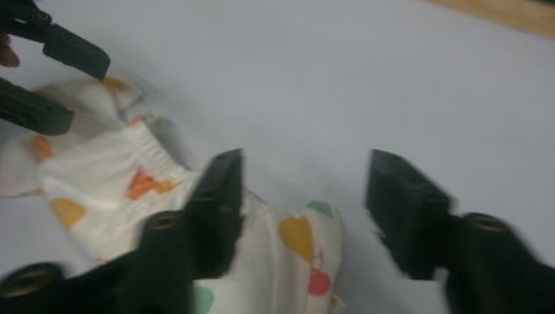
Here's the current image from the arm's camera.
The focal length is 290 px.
Based on this photo, what's the distance between the spot at (397, 52) and the spot at (268, 276) (cm)? Digits only. Answer: 25.5
How far off is the spot at (394, 66) from whoever took this picture (cm)? Digits only. Answer: 28.0
If you measured from the camera, would the spot at (250, 183) or the spot at (300, 263) be closer? Answer: spot at (300, 263)
Which is farther out, the spot at (268, 276) or the spot at (397, 52)? Answer: spot at (397, 52)
Find the depth of the spot at (339, 192). I need it in cm. Digits only. Answer: 21.2
How far does the camera sit from the spot at (288, 32) (cm)? Digits only. Answer: 32.4
Straight-line distance, the spot at (394, 66) to the spot at (300, 263) (cm)? Digits only. Answer: 22.0
